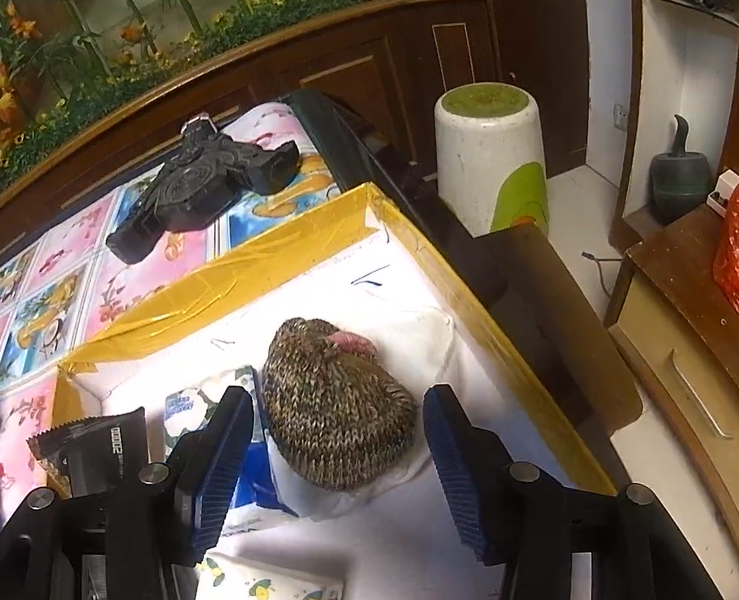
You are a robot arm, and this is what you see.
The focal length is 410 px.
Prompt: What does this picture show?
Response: It shows a black gripper held over a taped, white-lined box containing a knitted item and a few packs in a room with wooden furniture.

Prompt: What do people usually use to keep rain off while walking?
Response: An umbrella

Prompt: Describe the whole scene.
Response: A shallow box with a white inside and yellow tape along its edges holds a brown knitted item, some small packs and a black packet. It sits on a colorful patterned tablecloth, with a black device lying behind it. Around it are dark wood panels, a white cylinder with a green top and a wooden cabinet.

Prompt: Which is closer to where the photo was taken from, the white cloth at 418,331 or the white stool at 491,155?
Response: The white cloth

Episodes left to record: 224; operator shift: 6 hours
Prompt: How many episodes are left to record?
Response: There are 224 episodes left to record.

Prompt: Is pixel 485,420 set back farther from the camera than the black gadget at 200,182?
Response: No

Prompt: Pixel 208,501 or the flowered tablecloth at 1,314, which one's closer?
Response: Pixel 208,501

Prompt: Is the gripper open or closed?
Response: It is open.

